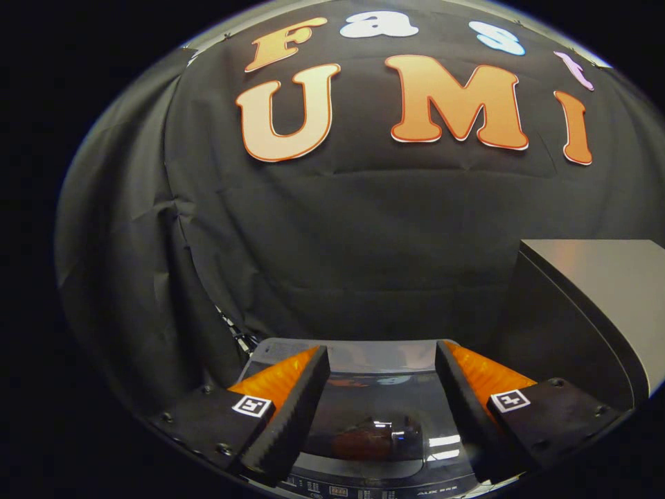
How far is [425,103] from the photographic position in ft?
1.431

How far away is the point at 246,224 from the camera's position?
0.711 meters

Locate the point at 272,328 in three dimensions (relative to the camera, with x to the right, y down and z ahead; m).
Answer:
(-0.258, 0.358, 0.858)

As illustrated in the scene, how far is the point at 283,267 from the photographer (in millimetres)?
726

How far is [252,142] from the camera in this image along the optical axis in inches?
23.82

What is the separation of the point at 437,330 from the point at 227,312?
0.786 metres

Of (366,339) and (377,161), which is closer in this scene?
(377,161)

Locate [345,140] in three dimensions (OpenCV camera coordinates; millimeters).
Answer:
(19, -327, 532)

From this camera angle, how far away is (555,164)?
37.4 centimetres

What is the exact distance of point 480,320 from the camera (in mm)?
617

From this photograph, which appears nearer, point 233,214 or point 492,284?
point 492,284

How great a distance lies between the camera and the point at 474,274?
0.566 meters

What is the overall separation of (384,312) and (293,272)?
1.077 ft

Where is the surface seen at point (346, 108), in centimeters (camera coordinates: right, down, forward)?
(1.3, -43.4, 50.0)

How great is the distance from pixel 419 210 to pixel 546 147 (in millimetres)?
482

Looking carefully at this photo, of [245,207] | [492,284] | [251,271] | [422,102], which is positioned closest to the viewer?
[422,102]

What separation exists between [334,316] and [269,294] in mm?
251

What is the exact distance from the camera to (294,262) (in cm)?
71.0

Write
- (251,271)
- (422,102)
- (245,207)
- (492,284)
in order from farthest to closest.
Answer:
1. (251,271)
2. (245,207)
3. (492,284)
4. (422,102)

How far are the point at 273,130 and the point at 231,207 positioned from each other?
0.310m

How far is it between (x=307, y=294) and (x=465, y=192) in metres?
0.594

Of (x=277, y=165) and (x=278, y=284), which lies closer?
(x=277, y=165)

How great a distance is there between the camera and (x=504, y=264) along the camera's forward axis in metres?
0.529
